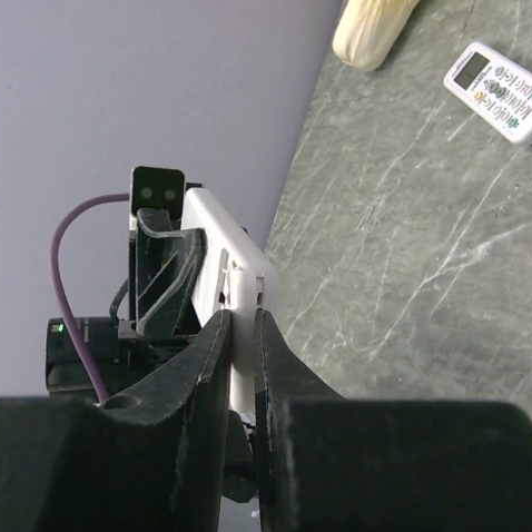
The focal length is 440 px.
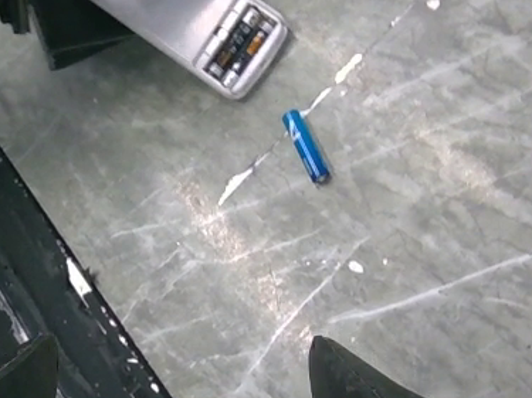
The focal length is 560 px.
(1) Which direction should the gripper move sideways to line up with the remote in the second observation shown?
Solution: Left.
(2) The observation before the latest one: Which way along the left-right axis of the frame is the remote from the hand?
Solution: Right.
